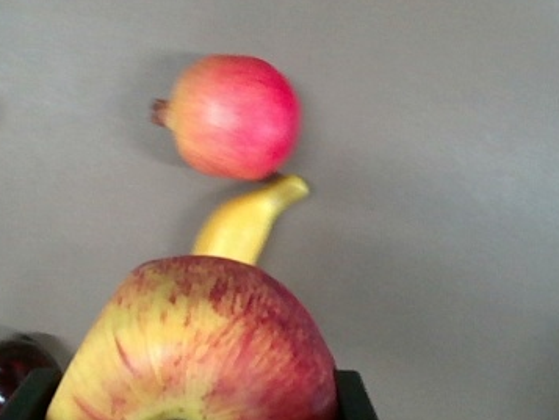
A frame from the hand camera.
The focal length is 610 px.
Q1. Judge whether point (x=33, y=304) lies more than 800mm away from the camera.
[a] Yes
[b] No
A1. b

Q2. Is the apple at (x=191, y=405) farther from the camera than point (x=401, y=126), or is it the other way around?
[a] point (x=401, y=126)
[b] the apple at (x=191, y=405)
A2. a

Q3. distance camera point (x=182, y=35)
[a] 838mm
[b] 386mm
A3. b

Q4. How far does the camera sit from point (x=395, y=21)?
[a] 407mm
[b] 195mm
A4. a

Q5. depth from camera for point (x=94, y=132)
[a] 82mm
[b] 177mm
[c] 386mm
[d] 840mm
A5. c

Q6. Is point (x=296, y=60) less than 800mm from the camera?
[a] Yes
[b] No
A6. a

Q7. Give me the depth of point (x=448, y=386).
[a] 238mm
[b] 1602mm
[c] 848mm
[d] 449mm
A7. d

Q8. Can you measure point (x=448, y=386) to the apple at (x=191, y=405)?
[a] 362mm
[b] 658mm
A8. a

